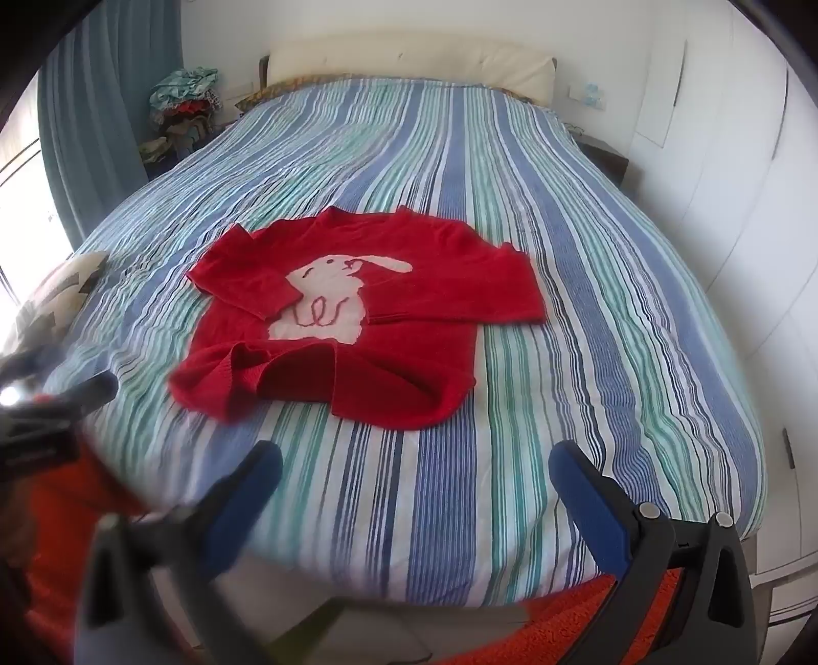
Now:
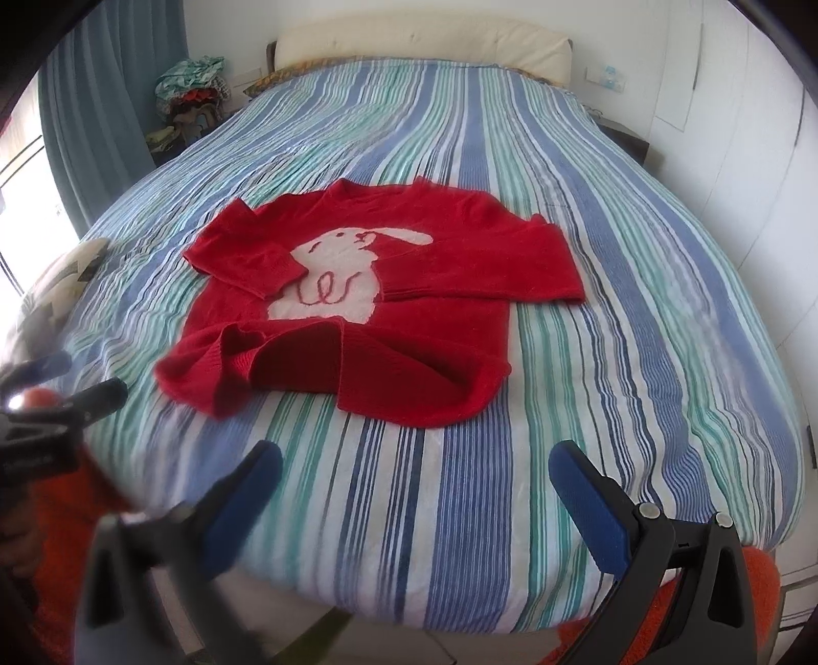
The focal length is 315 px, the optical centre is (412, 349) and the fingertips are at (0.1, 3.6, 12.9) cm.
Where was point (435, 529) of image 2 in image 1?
[413, 513]
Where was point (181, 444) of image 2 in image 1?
[194, 447]
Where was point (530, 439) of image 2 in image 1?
[492, 439]
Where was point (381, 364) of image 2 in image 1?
[367, 378]
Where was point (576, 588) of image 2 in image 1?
[535, 565]
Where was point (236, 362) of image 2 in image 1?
[245, 376]
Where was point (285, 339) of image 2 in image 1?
[287, 358]
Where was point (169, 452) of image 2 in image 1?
[183, 454]
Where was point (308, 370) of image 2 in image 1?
[306, 384]
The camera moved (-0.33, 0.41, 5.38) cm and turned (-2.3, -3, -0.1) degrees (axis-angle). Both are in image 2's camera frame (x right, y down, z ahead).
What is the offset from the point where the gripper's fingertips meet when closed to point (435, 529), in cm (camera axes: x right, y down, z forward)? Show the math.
Same point in image 1: (413, 513)
Lens distortion: too large to triangulate
Depth by eye ≈ 19.0 cm
Right of the camera ≈ 1.6 cm
Down from the camera ≈ 12.2 cm
Offset = (right, down, depth) − fingertips = (1.6, 12.2, 19.0) − (0.1, 3.6, 12.9) = (1.5, 8.6, 6.1) cm
If I closed now, would that point be between the fingertips? no
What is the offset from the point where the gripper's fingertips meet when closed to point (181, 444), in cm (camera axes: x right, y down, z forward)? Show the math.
Same point in image 1: (194, 447)
Lens distortion: too large to triangulate
Depth by eye ≈ 21.6 cm
Right of the camera ≈ -20.7 cm
Down from the camera ≈ 8.5 cm
Offset = (right, down, depth) − fingertips = (-20.7, 8.5, 21.6) − (0.1, 3.6, 12.9) = (-20.8, 4.9, 8.7) cm
If I closed now, would that point be between the fingertips? no
